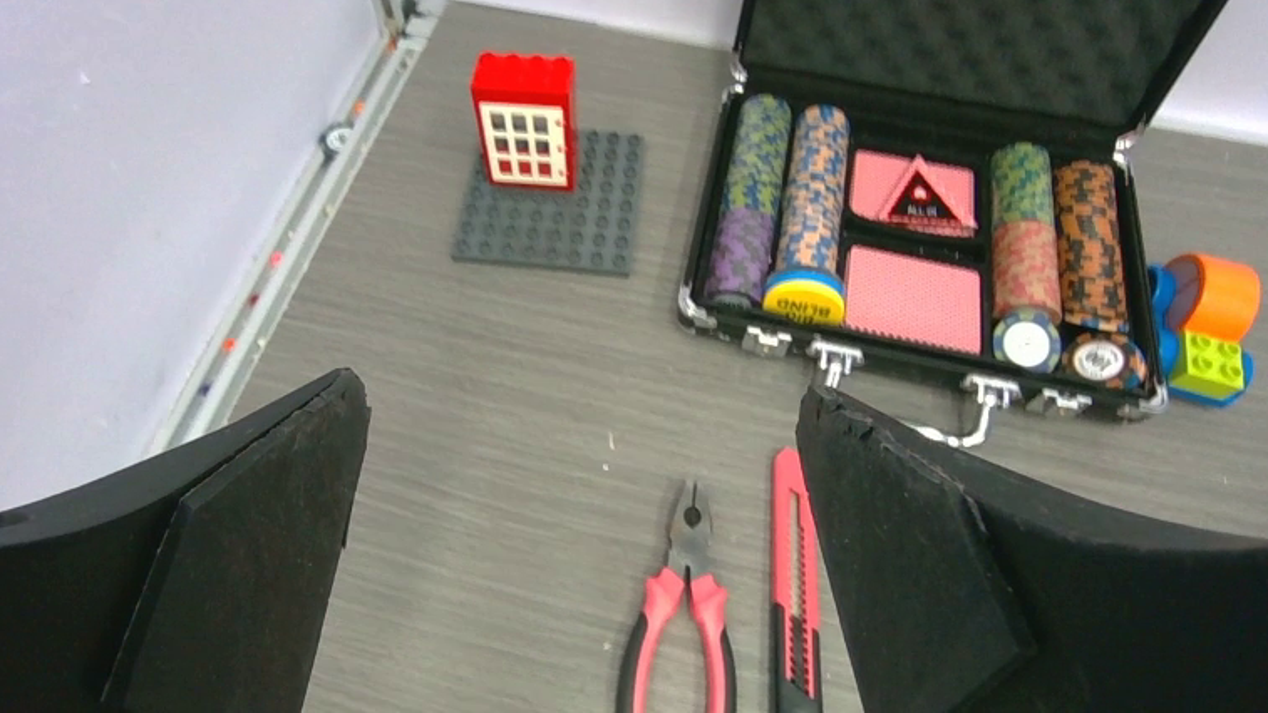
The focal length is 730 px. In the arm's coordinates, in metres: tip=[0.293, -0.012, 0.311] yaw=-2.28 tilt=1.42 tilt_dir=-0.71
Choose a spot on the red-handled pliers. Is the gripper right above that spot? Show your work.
Red-handled pliers: pixel (682, 574)
Spot straight below the gripper: (582, 621)
Error right in the image ~ 0.055 m
Error up in the image ~ 0.022 m
Image right, in the arm's axes = (cos(yaw), sin(yaw)) = (cos(-2.28), sin(-2.28)) = (-0.651, -0.759)
Image up, in the arm's axes = (-sin(yaw), cos(yaw)) = (0.759, -0.651)
Move = error right * image right + error up * image up = 0.055 * (-0.651, -0.759) + 0.022 * (0.759, -0.651) = (-0.019, -0.056) m
Goal = tip + move = (0.293, -0.012) + (-0.019, -0.056) = (0.274, -0.068) m
Distance to move = sqrt((-0.019)**2 + (-0.056)**2) = 0.059 m
Lined up (within 0.02 m)? 0.059 >= 0.02, so no
